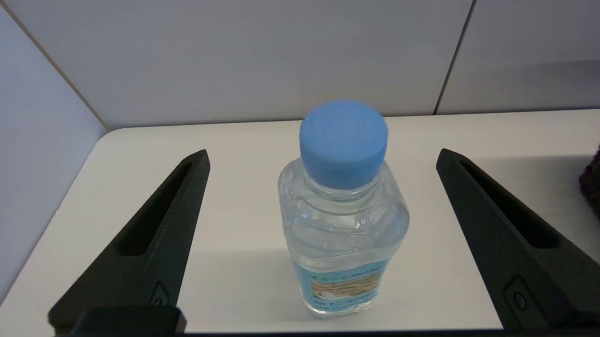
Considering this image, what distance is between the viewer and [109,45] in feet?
0.948

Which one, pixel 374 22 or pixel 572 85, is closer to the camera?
pixel 374 22

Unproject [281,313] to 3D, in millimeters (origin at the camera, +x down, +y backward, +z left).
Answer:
(111, -237, 18)

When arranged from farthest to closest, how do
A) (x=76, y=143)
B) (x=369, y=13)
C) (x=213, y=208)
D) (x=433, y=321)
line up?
(x=76, y=143)
(x=213, y=208)
(x=369, y=13)
(x=433, y=321)

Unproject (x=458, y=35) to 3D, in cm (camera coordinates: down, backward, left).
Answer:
(-12.8, -28.0, -14.4)

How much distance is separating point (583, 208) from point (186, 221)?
13.46 inches

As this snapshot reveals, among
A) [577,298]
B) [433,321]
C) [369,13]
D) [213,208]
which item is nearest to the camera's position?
[577,298]

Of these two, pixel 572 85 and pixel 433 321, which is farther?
pixel 572 85

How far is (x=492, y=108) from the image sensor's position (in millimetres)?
350

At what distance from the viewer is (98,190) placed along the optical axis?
322 mm

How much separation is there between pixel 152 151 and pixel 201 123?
0.066 m

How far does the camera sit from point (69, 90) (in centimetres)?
32.6

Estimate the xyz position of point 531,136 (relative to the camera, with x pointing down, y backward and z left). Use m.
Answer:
(-0.039, -0.330, -0.250)

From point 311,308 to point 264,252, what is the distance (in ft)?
0.212

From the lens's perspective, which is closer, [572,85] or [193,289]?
[193,289]

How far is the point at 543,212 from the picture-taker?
0.274 metres

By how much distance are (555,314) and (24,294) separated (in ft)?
1.183

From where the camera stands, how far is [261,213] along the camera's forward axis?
0.959 ft

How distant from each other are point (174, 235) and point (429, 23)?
283 millimetres

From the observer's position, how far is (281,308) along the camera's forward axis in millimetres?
239

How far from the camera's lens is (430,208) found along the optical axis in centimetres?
28.4

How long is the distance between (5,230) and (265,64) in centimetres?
27.5

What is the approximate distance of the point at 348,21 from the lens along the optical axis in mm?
271
